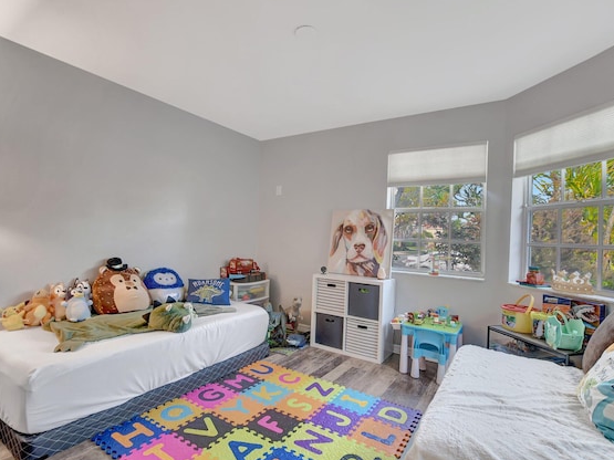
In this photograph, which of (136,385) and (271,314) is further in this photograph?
(271,314)

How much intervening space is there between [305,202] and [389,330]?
69.7 inches

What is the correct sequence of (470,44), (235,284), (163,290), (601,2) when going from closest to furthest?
(601,2) → (470,44) → (163,290) → (235,284)

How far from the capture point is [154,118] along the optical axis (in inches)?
125

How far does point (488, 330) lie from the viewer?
264 cm

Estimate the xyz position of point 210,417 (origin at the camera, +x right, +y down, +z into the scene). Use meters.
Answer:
(-0.63, 1.23, 2.09)

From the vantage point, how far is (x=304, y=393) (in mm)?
2457

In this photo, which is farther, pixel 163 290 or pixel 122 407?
pixel 163 290

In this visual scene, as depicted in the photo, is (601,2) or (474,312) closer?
(601,2)

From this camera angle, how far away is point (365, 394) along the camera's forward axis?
2487 mm

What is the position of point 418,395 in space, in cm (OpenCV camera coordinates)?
(86, 128, 251)

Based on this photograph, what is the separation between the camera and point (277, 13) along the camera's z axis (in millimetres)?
1885

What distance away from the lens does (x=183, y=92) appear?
117 inches

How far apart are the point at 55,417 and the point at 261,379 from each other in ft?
4.51

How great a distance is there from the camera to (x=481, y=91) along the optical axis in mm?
2796

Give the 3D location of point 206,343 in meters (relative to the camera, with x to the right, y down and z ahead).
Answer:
(-0.80, 0.90, 2.55)

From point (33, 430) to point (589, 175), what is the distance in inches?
153

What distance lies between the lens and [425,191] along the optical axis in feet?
11.2

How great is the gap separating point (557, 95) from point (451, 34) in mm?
1151

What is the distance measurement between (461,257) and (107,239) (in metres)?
3.31

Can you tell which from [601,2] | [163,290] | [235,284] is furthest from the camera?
[235,284]

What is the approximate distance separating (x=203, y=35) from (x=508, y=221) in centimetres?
282

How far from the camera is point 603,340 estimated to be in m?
1.68
